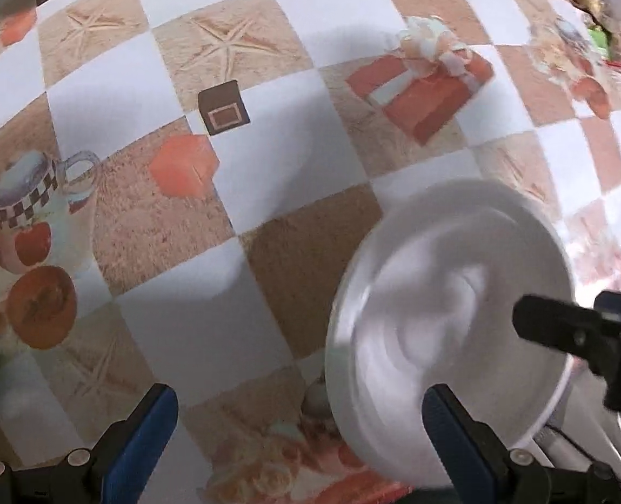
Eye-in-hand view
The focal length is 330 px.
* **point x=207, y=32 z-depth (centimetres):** 14.3
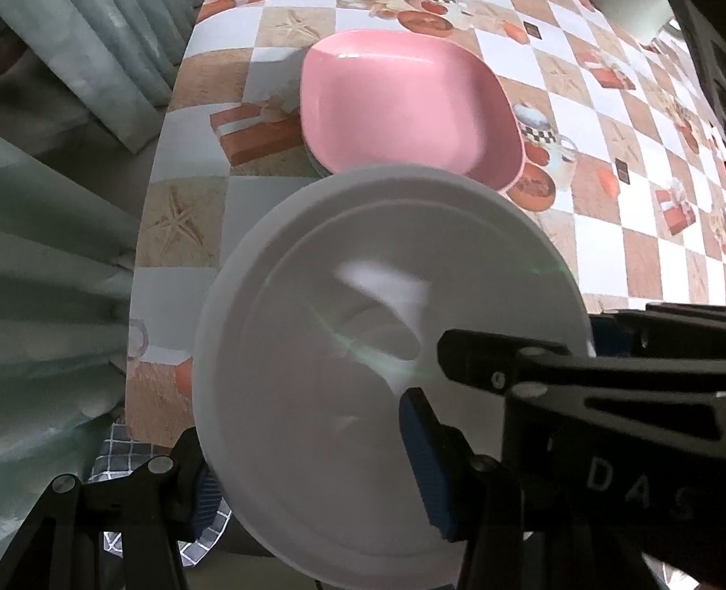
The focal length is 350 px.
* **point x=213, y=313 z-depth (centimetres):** 9.1
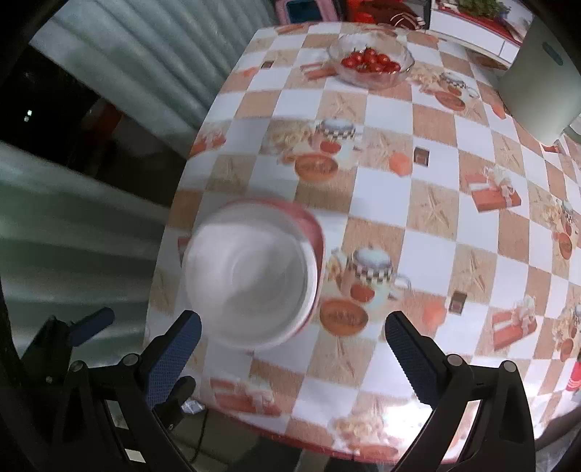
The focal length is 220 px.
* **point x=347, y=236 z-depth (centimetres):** 23.1
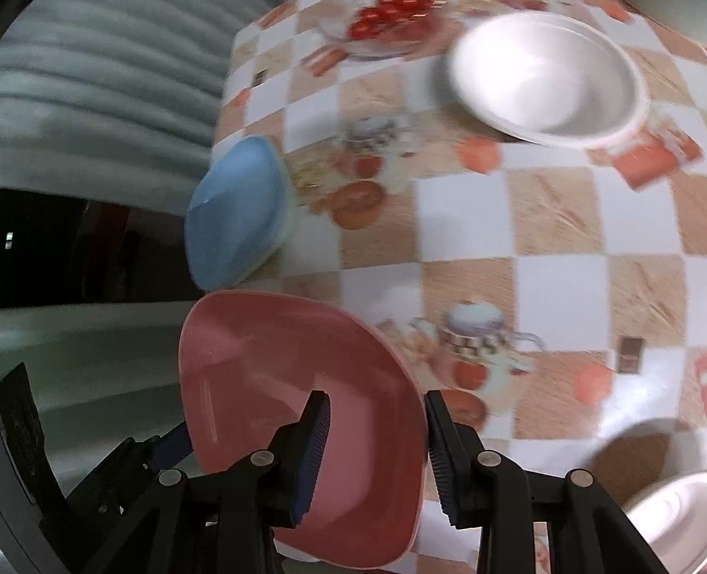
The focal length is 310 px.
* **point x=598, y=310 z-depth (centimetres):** 17.0
